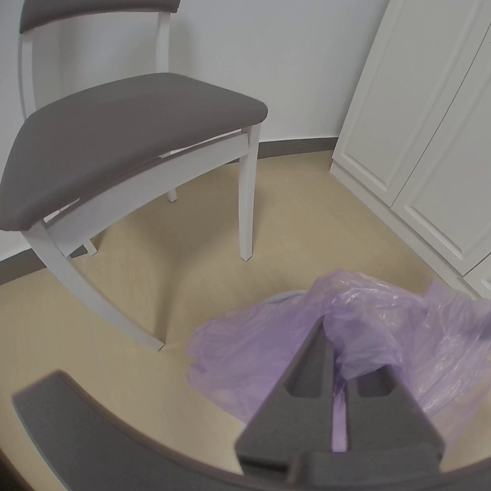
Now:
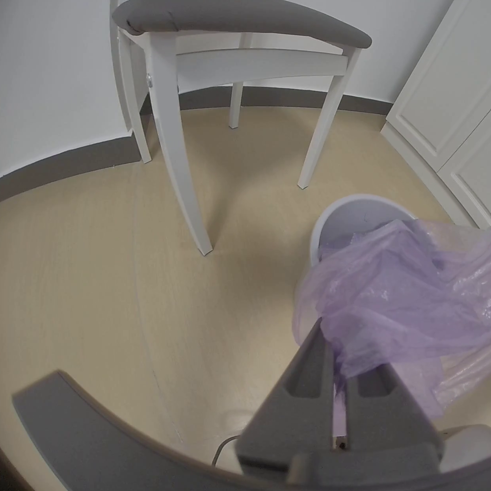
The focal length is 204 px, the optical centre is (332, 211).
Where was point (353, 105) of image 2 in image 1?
[298, 147]
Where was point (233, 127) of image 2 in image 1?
[172, 200]
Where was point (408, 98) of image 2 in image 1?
[351, 132]
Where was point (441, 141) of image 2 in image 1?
[389, 175]
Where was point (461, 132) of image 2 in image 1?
[407, 163]
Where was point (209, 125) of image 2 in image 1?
[148, 201]
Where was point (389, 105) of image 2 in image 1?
[334, 140]
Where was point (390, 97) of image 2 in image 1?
[334, 131]
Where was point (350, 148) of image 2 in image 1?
[297, 198]
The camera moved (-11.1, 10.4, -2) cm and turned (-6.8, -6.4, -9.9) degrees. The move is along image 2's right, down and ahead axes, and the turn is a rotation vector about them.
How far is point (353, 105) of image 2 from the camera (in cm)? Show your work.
Same point in image 1: (298, 147)
Lens distortion: too large to triangulate
Depth by eye ≈ 108.7 cm
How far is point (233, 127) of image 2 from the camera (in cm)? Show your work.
Same point in image 1: (172, 200)
Lens distortion: too large to triangulate
Depth by eye ≈ 68.2 cm
